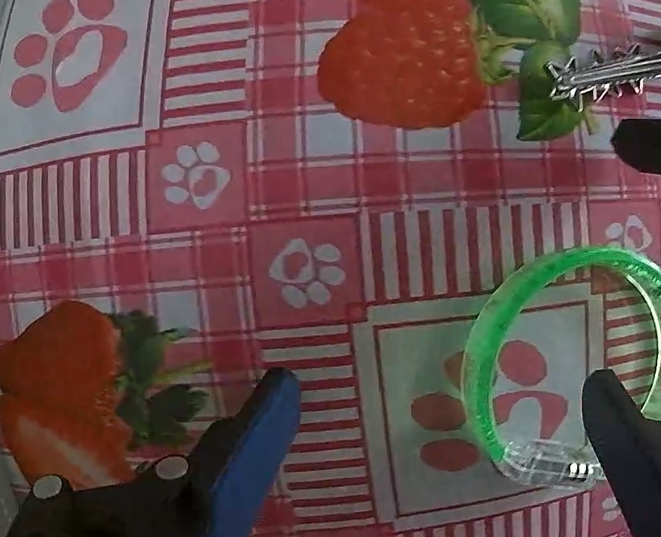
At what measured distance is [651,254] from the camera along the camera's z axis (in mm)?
121

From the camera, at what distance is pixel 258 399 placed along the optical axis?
10.0cm

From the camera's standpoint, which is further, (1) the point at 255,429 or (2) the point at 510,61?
(2) the point at 510,61

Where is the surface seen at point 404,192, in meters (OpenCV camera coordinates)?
(0.019, -0.020, 0.121)

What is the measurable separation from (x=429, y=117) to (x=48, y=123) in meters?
0.116

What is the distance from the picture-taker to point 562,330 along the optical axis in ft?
0.402

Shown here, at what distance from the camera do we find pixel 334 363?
12.4cm

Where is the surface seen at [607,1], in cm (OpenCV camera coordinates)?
(8.8, -9.1, 11.7)

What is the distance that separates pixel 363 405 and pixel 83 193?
10.0 cm

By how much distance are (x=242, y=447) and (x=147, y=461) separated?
0.063 meters

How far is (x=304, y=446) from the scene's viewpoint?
4.95 inches

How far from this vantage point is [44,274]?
4.87 inches

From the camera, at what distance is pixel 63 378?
125mm

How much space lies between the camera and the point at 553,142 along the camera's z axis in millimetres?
120

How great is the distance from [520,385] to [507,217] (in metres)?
0.049

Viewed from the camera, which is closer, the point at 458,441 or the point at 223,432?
the point at 223,432

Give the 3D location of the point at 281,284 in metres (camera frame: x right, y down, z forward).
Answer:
(-0.013, 0.004, 0.123)

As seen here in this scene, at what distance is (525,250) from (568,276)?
1.6cm

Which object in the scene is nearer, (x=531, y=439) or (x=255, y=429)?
(x=255, y=429)

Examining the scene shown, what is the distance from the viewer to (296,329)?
4.85 inches

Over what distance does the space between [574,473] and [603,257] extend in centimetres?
7.0
